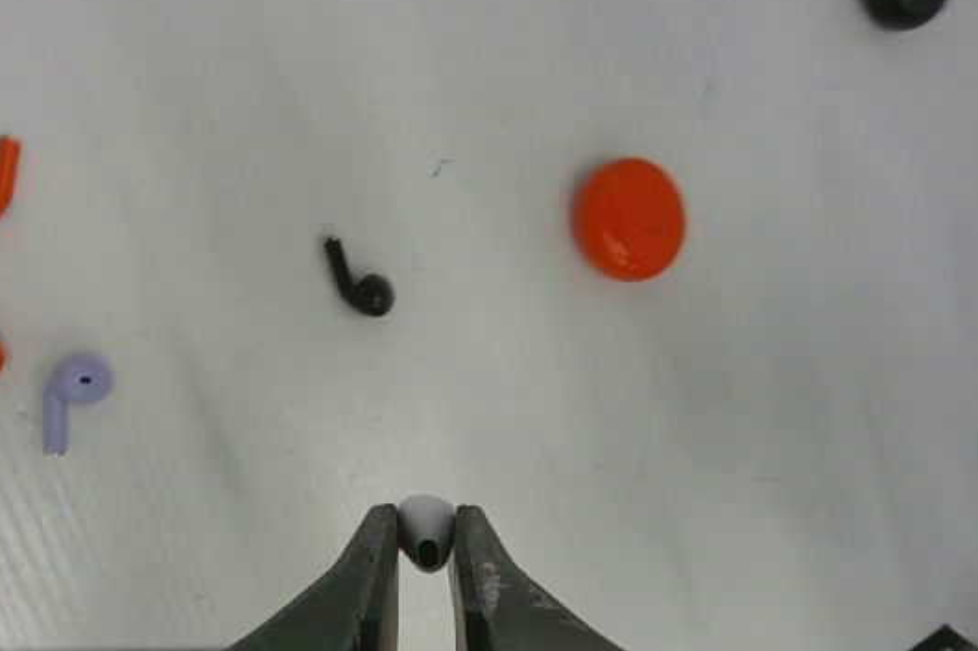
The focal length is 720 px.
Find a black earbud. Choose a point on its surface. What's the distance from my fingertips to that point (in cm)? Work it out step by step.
Where the fingertips would meet: at (425, 521), depth ≈ 14.9 cm
Black earbud: at (371, 295), depth ≈ 25.7 cm
Ahead = object depth − fingertip depth = 25.7 − 14.9 = 10.8 cm
Right of the fingertips ≈ -2.1 cm
Down from the fingertips ≈ -6.6 cm
Distance = √(ahead² + right² + down²) = √(10.8² + (-2.1)² + (-6.6)²) = 12.8 cm
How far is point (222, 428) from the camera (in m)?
0.245
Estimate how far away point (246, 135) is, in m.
0.244
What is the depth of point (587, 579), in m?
0.305
